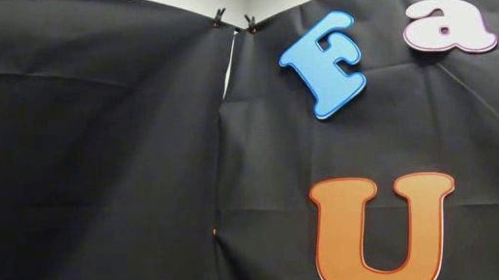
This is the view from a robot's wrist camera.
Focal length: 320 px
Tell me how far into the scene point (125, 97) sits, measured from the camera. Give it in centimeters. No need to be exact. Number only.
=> 76
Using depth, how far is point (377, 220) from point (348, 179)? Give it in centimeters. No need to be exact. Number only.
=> 12
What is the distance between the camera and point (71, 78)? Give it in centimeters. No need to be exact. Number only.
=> 68
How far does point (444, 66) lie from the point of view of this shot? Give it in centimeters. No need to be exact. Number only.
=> 54
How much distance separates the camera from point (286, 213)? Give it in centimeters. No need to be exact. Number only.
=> 66
